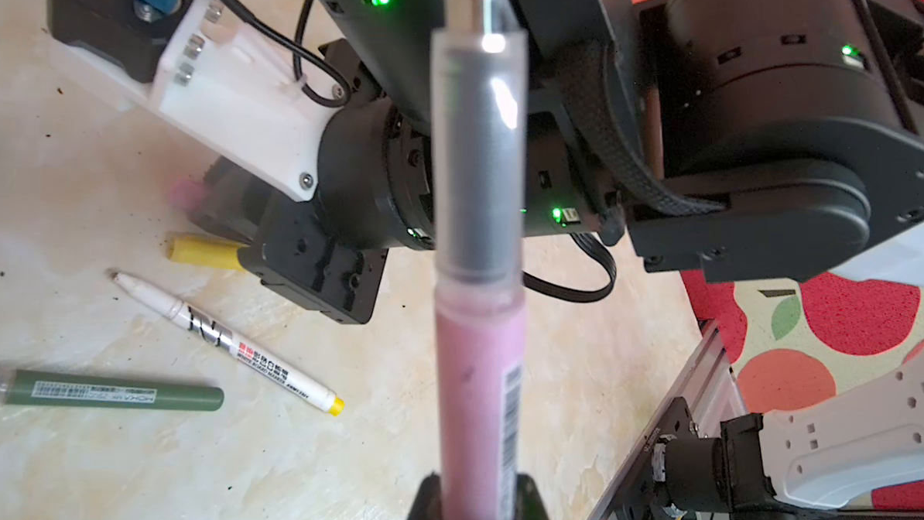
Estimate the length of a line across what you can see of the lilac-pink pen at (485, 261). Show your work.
Physical span ~ 1.0 cm
Edges: (436, 261), (520, 261)
Span in the image = 520 - 436 = 84 px
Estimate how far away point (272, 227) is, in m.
0.19
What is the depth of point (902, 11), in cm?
15.2
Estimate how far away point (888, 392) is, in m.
0.34
